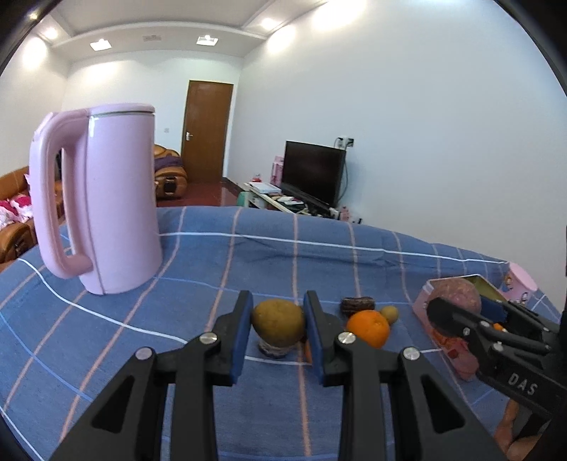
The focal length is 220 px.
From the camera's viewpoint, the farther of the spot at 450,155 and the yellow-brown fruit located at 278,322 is the spot at 450,155.
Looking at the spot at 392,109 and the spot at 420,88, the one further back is the spot at 392,109.
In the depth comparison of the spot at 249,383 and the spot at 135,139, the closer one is the spot at 249,383.
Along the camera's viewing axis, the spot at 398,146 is 1.151 m out.
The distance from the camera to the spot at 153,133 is 0.208 m.
